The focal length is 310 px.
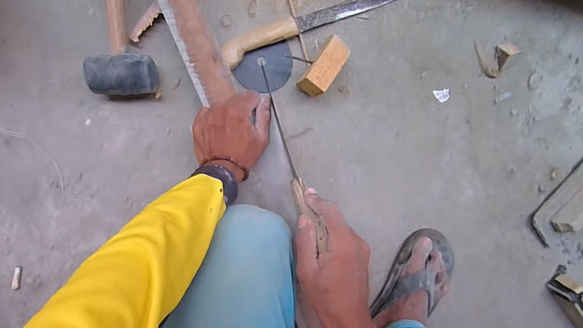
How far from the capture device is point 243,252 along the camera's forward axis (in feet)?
1.056

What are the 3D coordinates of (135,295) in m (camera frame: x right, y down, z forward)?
(-0.108, 0.091, 0.213)

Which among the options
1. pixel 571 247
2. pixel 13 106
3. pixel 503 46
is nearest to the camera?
pixel 13 106

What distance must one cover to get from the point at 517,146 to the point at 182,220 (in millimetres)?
636

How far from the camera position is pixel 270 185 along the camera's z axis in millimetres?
442

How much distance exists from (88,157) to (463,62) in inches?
26.56

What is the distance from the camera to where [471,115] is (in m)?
0.581

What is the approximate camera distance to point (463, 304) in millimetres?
610

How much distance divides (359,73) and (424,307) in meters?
0.419

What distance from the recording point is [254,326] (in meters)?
0.305

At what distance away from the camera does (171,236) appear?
257 millimetres

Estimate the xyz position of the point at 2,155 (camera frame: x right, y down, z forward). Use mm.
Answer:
(-448, -13, 476)

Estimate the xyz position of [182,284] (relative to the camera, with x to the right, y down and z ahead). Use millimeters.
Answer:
(-94, 103, 264)

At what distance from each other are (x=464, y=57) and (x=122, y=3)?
58.4 centimetres

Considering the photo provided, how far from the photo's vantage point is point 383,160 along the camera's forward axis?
1.869 feet

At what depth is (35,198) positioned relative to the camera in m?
0.486

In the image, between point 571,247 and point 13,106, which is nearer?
point 13,106

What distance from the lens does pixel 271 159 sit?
1.446ft

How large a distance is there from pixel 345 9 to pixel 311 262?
0.429m

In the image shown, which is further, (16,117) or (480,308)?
(480,308)

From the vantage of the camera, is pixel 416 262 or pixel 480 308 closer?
pixel 416 262

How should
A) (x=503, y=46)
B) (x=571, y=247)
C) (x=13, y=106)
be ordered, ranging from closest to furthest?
(x=13, y=106)
(x=503, y=46)
(x=571, y=247)

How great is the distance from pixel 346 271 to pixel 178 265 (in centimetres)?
16.3
